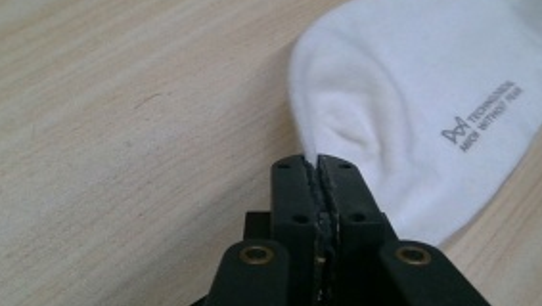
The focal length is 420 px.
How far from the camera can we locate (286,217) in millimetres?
76

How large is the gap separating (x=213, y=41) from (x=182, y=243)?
0.231 feet

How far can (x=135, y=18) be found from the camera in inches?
5.50

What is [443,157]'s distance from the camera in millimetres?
125

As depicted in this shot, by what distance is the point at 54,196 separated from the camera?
4.25 inches

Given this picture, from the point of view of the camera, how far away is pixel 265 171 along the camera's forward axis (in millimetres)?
124

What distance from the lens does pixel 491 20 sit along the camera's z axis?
6.66 inches

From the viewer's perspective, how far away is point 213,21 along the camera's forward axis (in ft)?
0.479

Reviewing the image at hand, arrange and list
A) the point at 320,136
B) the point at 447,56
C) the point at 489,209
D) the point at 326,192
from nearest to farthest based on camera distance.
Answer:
the point at 326,192
the point at 320,136
the point at 489,209
the point at 447,56

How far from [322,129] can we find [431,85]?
53 millimetres

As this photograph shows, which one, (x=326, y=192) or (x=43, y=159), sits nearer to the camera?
(x=326, y=192)

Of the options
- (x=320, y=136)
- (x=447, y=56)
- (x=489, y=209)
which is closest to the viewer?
(x=320, y=136)

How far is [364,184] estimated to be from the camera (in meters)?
0.086

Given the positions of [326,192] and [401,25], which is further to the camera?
[401,25]

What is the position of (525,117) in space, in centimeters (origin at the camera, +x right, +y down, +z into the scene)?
(9.3, -1.3, 15.0)

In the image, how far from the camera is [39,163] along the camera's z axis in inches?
4.37

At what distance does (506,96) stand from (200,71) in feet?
0.363

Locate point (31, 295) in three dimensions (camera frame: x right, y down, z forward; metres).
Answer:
(-0.056, 0.034, 0.096)

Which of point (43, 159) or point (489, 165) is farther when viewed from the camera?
point (489, 165)

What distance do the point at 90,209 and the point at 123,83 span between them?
0.134 ft

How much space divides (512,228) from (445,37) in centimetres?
7.5

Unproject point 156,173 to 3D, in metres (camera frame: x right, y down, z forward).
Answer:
(-0.032, 0.006, 0.117)
